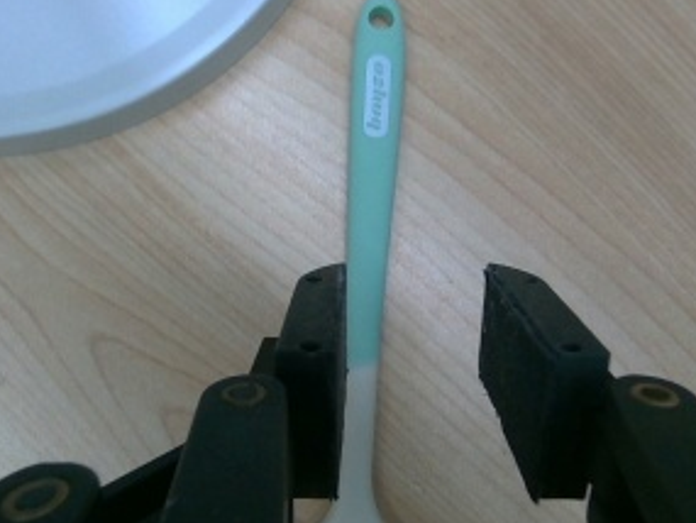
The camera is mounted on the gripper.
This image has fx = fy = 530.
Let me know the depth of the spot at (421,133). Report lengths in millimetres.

159 millimetres.

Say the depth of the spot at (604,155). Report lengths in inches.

6.3 inches.

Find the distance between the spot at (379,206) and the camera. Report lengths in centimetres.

15.3 centimetres.

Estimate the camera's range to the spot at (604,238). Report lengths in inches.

6.2 inches.

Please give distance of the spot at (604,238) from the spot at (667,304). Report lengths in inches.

1.1 inches.

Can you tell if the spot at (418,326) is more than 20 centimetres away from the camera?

Nope.

